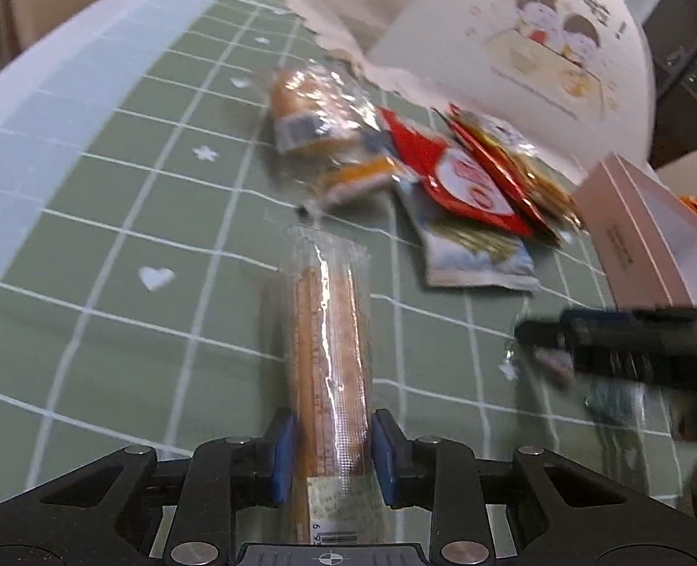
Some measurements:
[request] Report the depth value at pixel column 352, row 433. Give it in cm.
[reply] It's about 13.8cm away.
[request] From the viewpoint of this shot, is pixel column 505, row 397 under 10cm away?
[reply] no
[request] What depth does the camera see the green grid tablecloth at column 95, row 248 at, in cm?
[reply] Depth: 19.4cm.
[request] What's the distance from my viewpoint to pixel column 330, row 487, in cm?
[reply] Depth: 12.7cm.
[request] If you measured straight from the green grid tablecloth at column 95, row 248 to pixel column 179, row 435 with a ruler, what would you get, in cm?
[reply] Best guess: 10.0cm.
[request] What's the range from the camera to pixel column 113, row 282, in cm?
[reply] It's 18.7cm away.
